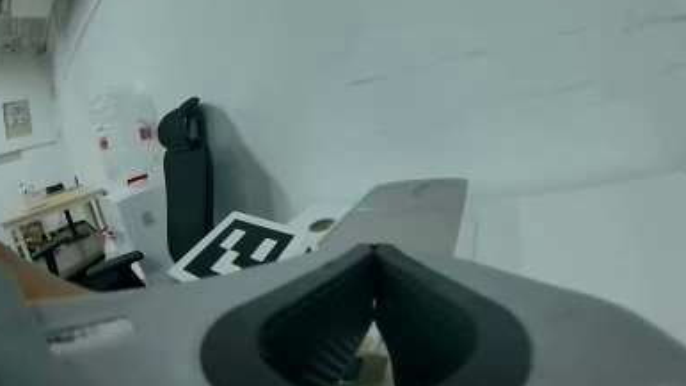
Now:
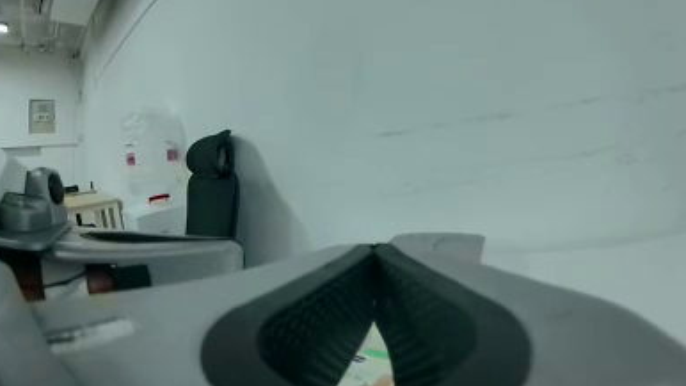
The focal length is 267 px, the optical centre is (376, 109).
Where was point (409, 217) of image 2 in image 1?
[388, 167]
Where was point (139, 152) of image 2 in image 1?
[111, 134]
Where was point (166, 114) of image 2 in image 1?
[134, 93]
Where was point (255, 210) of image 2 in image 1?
[231, 178]
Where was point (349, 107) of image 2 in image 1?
[316, 57]
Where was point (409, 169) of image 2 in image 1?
[384, 116]
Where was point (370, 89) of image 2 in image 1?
[337, 35]
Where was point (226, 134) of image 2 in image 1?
[194, 102]
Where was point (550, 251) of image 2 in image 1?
[536, 193]
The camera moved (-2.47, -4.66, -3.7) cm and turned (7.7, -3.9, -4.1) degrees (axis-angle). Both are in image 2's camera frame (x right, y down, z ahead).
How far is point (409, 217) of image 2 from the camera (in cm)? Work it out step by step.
Same point in image 1: (388, 167)
Lens distortion: small
Without the rotation = (388, 167) rotated by (-7.7, 3.9, 4.1) degrees = (401, 208)
Disparity in y = 208 − 217 = -9 px, too small to triangulate
Depth ≈ 65.3 cm
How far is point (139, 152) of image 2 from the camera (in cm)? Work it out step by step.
Same point in image 1: (111, 134)
Lens distortion: too large to triangulate
Depth ≈ 102.6 cm
